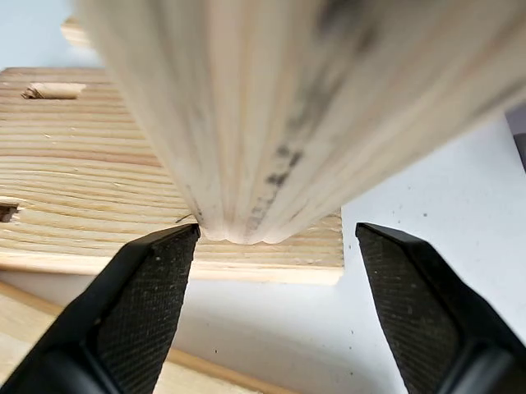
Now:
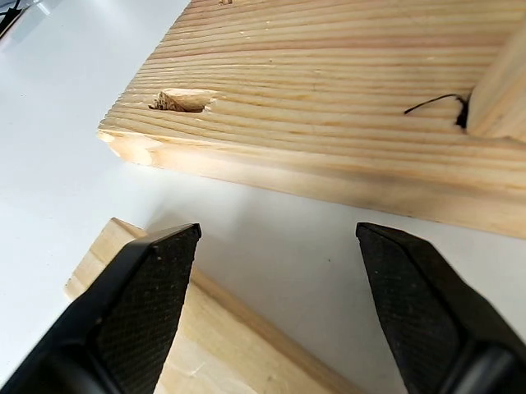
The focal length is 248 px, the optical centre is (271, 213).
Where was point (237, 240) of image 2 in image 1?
hidden
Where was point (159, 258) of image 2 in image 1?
on the gripper
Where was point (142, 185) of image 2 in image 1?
out of view
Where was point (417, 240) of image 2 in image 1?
on the gripper
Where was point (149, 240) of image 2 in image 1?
on the gripper
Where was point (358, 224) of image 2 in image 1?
on the gripper
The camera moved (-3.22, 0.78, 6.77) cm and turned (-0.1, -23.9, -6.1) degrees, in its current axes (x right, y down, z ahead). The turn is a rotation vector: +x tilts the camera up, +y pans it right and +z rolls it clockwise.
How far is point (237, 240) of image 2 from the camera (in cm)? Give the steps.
Match in image 1: hidden, so can't triangulate
Estimated depth ≈ 11.1 cm
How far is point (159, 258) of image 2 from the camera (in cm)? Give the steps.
Match in image 1: it moves with the camera, so can't triangulate
Estimated depth ≈ 7.0 cm
